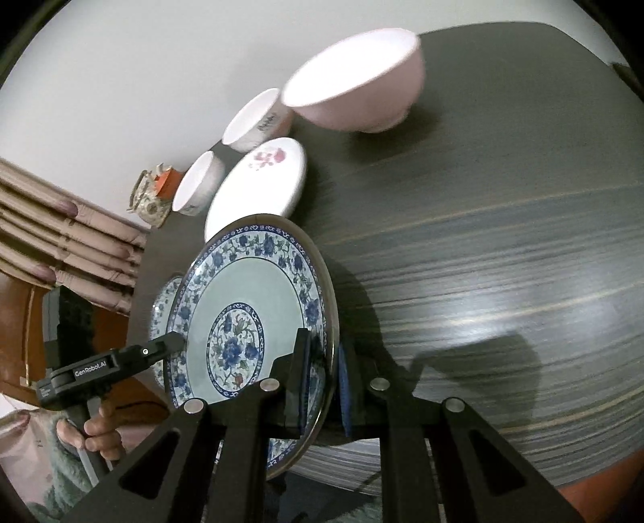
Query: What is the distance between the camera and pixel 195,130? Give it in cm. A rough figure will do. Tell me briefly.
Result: The camera is 47 centimetres from pixel 195,130.
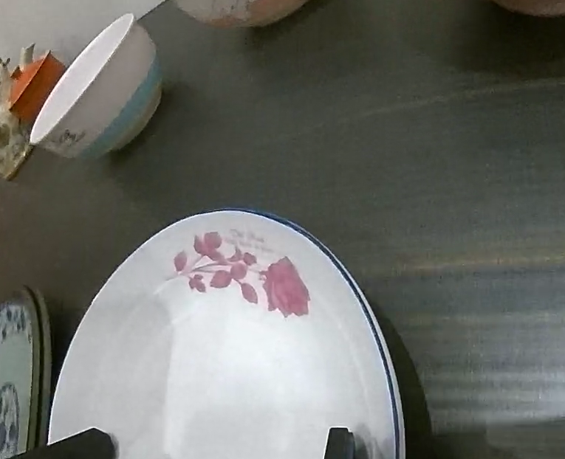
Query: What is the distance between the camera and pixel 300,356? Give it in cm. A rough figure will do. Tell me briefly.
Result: The camera is 14 centimetres from pixel 300,356.
